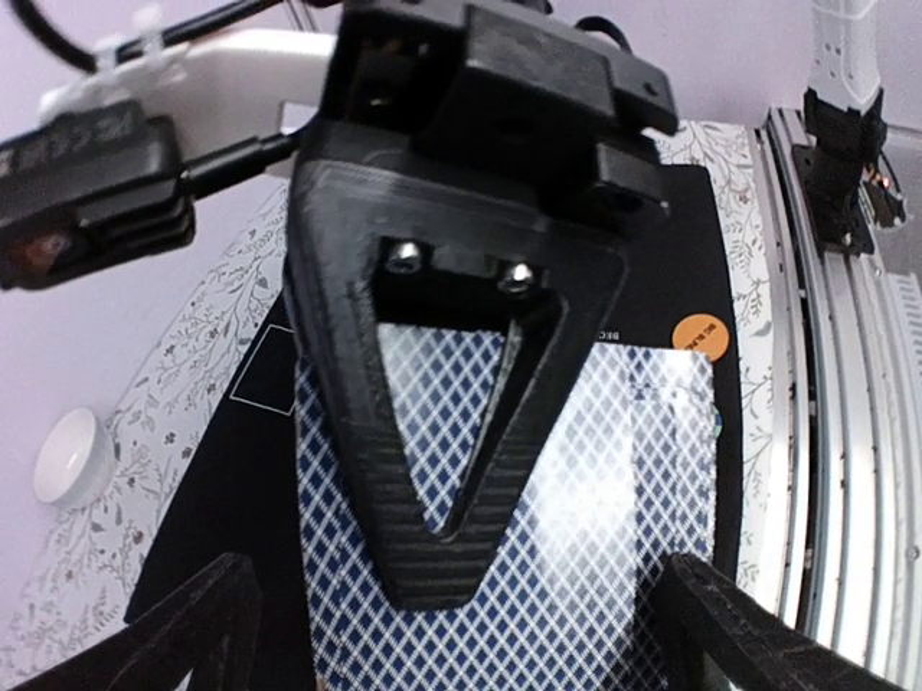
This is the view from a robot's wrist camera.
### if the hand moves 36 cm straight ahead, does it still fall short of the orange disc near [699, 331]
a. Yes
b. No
b

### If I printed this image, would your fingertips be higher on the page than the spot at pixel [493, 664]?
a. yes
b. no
a

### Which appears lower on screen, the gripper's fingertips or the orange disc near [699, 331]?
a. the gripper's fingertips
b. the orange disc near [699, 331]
a

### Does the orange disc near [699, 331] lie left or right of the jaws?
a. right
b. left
a

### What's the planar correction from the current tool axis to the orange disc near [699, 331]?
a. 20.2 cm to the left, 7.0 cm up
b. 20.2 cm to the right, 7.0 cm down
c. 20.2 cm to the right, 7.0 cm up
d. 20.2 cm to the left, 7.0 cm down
b

